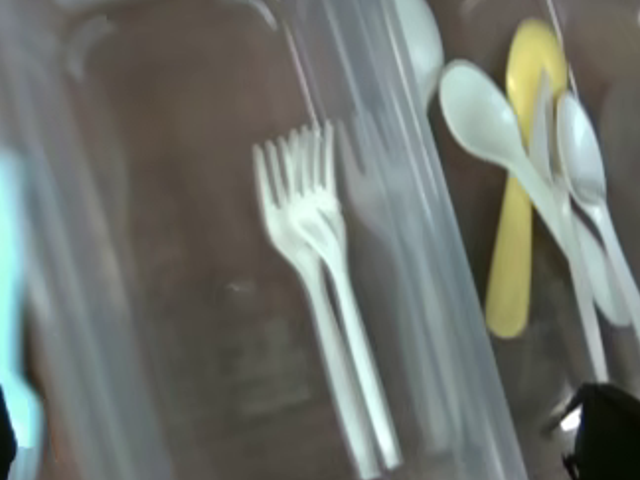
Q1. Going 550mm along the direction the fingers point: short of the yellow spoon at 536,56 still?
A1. no

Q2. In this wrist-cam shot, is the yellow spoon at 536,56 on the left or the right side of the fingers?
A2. right

